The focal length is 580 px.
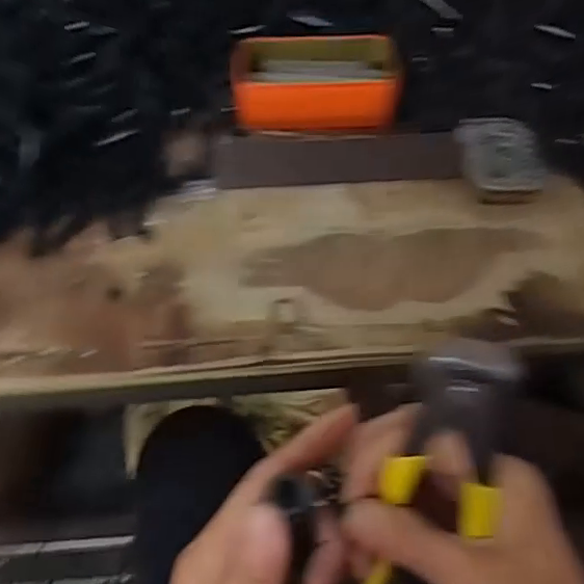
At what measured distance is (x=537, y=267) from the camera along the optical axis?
0.457m

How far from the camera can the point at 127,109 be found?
0.517m

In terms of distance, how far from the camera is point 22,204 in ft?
1.551

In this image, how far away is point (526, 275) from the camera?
45.4cm

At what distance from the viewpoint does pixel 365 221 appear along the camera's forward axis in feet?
1.574

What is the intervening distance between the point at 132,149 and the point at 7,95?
10.8 centimetres

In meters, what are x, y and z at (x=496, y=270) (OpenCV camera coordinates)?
(0.160, -0.017, 0.456)

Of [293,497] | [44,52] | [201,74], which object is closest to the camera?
[293,497]

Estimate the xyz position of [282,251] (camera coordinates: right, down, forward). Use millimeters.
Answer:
(-8, -32, 466)

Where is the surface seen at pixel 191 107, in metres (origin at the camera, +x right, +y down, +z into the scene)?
(-0.094, -0.173, 0.546)

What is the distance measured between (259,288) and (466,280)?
0.524ft

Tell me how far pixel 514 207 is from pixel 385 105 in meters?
0.153

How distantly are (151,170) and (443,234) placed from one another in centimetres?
25.3

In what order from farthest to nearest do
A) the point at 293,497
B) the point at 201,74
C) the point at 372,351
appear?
the point at 201,74 > the point at 372,351 > the point at 293,497

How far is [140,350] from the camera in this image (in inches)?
16.63

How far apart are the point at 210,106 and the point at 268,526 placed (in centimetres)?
42.9

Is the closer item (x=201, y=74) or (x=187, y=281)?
(x=187, y=281)

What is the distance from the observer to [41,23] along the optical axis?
0.518 m

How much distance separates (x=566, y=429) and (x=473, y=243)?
1.489 ft

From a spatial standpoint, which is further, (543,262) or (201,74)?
(201,74)

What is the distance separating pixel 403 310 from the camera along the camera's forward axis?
0.438m

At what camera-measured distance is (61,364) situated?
0.419m

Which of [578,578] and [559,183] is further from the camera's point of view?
[559,183]
